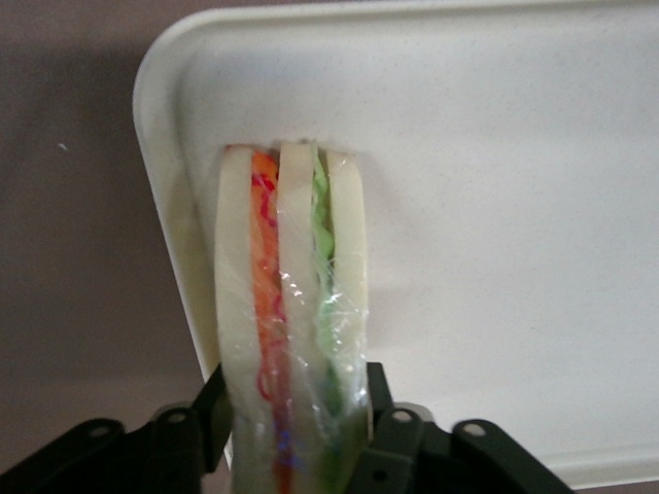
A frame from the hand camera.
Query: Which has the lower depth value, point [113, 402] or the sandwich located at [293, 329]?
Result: sandwich located at [293, 329]
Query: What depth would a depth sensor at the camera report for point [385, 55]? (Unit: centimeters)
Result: 13.9
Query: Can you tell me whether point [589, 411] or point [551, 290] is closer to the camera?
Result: point [551, 290]
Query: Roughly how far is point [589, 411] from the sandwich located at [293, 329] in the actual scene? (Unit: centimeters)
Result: 20.8
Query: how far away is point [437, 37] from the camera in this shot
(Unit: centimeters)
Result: 13.8
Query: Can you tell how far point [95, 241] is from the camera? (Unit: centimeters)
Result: 16.4
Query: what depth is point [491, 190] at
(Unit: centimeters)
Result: 16.5
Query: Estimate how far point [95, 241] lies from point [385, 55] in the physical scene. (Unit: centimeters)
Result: 13.6
